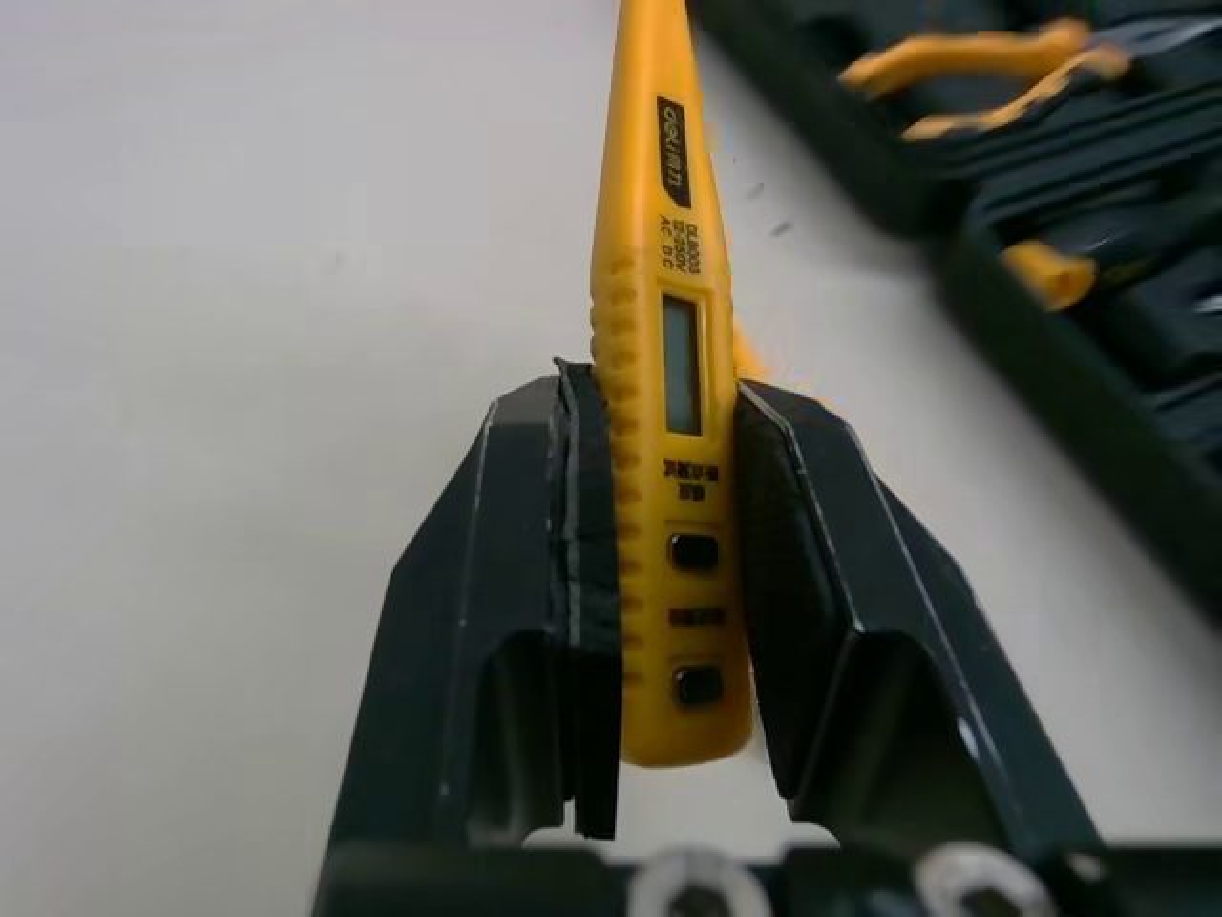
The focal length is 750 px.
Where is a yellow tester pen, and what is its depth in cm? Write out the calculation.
Position in the image: (659, 344)
Edge pixels: (598, 387), (739, 377)
Size in the image = sqrt((739 - 598)**2 + (387 - 377)**2) = 141 px
Physical size ~ 1.7 cm
Depth = focal length * physical size / size in the image = 750 * 1.7 / 141 = 9.0 cm
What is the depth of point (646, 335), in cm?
8.6
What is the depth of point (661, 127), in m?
0.099
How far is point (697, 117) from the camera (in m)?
0.103
